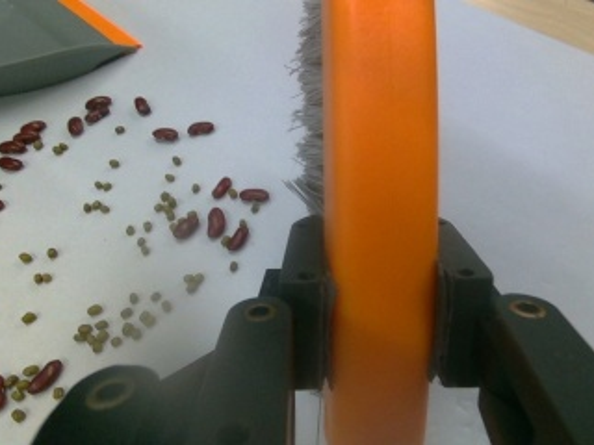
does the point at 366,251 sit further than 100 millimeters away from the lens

no

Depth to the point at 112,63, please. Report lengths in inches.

Close to 12.0 inches.

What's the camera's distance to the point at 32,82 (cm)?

Roughly 28.8 centimeters.

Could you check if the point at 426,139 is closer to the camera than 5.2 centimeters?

no

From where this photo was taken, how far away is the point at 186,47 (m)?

0.307 meters or so.

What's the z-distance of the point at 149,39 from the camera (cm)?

About 31.7 centimeters.

